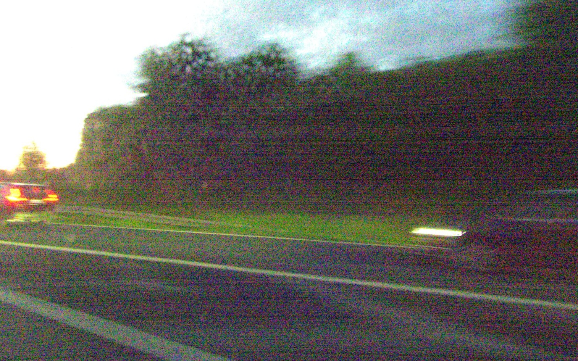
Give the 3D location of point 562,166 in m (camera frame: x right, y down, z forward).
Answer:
(9.55, -0.49, 14.00)

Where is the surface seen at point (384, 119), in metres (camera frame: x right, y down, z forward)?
(4.16, -2.59, 16.96)

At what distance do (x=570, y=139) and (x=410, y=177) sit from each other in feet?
17.9

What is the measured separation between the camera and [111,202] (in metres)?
18.7

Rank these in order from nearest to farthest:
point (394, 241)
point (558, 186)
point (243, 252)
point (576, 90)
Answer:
point (243, 252)
point (394, 241)
point (558, 186)
point (576, 90)

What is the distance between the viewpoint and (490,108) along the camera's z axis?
15406mm

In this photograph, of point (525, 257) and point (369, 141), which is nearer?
point (525, 257)

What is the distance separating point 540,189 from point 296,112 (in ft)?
34.7

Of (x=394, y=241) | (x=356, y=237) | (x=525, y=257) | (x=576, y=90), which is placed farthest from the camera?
(x=576, y=90)

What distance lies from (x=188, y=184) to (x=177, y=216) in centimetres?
437

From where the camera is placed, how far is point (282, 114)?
19.9 metres

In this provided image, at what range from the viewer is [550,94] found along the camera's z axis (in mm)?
14966

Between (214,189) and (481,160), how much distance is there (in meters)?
12.1

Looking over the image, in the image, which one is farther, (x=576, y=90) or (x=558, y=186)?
(x=576, y=90)

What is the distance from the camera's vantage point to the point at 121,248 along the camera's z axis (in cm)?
868

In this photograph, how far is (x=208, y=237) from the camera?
449 inches

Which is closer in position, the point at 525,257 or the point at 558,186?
the point at 525,257

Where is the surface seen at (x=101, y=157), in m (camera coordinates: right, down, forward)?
(-12.82, -1.52, 24.71)

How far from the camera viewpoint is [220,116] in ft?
69.2

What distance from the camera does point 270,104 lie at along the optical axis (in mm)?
20277

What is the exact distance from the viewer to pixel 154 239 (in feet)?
34.9

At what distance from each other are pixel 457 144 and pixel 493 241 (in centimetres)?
938

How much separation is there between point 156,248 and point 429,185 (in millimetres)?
11428
